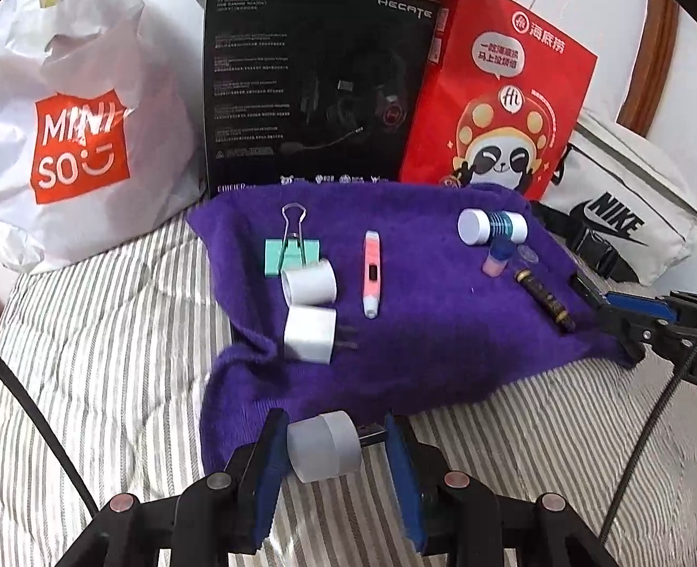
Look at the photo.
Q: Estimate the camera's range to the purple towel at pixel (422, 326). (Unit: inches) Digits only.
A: 9.2
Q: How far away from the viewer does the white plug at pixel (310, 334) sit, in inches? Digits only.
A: 7.2
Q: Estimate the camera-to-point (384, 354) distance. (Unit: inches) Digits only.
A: 8.3
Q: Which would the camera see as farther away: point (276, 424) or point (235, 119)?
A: point (235, 119)
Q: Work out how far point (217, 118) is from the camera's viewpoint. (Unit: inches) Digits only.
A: 10.2
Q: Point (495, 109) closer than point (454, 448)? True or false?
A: False.
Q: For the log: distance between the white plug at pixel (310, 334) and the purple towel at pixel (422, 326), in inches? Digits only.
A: 3.6
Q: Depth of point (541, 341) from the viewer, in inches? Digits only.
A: 9.6
